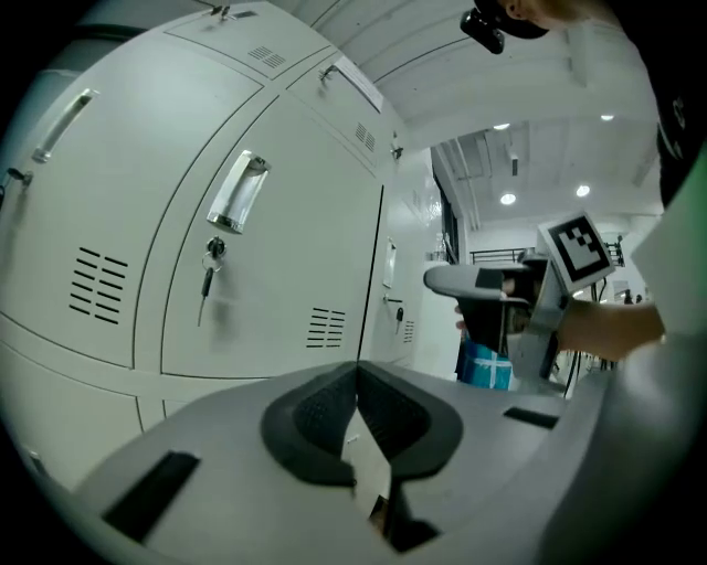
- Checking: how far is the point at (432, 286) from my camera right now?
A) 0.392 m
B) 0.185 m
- B)
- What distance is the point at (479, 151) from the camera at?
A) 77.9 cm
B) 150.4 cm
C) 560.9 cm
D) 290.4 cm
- D)
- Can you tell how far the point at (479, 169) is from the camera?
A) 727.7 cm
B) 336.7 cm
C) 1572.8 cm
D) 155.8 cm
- B)
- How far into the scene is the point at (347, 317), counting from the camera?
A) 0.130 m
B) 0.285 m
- B)
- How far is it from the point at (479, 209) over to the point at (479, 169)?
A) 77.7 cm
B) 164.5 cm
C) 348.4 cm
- B)
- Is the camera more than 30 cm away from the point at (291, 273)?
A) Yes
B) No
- B)
